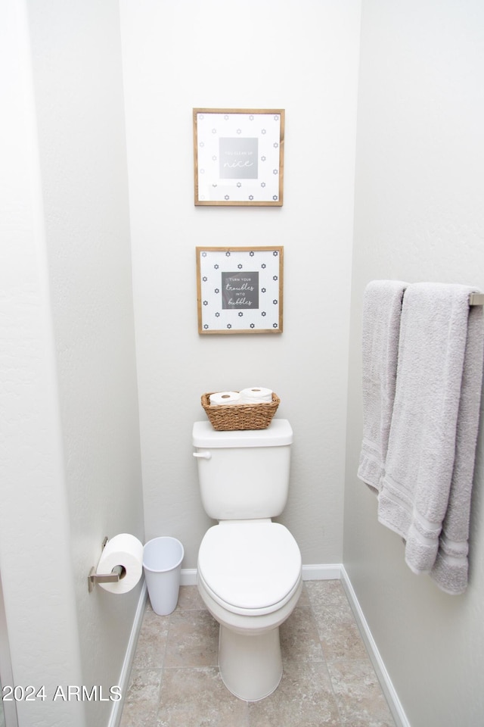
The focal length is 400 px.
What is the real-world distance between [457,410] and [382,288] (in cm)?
43

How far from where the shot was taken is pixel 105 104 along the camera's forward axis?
50.4 inches

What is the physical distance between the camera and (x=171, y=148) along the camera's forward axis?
1.56 meters

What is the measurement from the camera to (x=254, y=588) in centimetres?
120

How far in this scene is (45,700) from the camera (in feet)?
3.12

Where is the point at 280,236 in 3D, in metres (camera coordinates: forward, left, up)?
(1.64, -0.16, 0.52)

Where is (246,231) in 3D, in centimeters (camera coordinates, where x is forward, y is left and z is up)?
(163, -2, 53)

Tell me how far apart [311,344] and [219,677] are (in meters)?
1.27

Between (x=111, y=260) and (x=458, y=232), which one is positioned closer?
(x=458, y=232)

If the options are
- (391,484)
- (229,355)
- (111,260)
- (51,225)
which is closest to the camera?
(51,225)

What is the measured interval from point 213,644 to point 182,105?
2.06m

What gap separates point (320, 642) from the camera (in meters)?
1.54

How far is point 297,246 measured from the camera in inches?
65.0

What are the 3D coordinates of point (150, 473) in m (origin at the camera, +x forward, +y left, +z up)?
(1.77, 0.40, -0.48)

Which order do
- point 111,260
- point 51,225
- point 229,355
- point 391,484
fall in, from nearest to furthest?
1. point 51,225
2. point 391,484
3. point 111,260
4. point 229,355

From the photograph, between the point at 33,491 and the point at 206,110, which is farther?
the point at 206,110

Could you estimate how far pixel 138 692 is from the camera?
135 cm

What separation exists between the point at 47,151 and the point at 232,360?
1.04m

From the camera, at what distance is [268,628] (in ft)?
3.85

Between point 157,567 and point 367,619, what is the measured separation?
2.86 ft

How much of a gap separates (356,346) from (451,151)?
0.81 metres

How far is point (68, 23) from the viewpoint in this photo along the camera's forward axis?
0.97m
